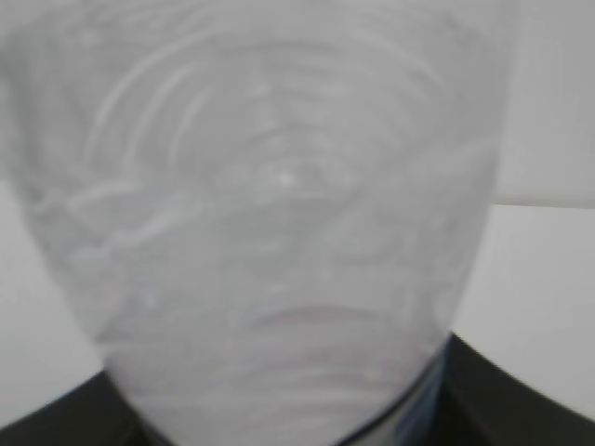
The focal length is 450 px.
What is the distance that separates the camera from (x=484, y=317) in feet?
1.042

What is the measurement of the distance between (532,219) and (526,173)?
4.4 centimetres

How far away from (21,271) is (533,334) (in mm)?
362

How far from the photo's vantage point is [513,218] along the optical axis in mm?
411

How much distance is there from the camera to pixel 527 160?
41.4 cm

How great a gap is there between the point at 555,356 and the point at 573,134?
0.203 metres

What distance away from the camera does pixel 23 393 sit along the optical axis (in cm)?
25.9

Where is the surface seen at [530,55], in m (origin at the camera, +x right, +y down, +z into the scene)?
(0.180, -0.118, 0.358)

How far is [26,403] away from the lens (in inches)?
10.01

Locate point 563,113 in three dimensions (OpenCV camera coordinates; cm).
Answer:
(22.2, -7.8, 38.7)

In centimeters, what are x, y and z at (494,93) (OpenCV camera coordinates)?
(15.9, -9.2, 37.6)

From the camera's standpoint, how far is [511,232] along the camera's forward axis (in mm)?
395

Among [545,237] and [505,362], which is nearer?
[505,362]

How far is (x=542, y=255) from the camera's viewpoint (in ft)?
1.221

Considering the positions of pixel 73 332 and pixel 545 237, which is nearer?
pixel 73 332

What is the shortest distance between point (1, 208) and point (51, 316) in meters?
0.143

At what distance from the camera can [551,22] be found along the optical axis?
342 millimetres

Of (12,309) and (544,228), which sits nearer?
(12,309)

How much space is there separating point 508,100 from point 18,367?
1.314 feet

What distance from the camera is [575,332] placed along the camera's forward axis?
1.016 ft

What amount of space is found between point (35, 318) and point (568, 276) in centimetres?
38.5
